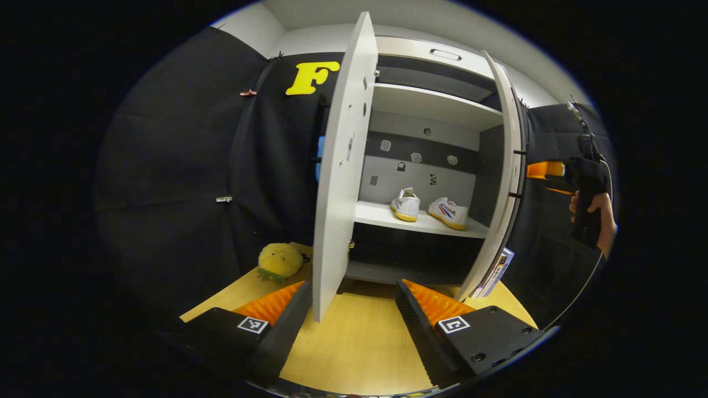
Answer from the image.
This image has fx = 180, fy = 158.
Question: Please report the distance between the lens and the point at (295, 163). Report lengths in cm. Roughly is fine.
Answer: approx. 85 centimetres

Question: If I'm looking through this camera, how far away is the yellow plush toy? Report lengths in cm. Roughly is fine. If it isn't there, say "null".
Answer: approx. 56 centimetres

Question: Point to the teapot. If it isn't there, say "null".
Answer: null

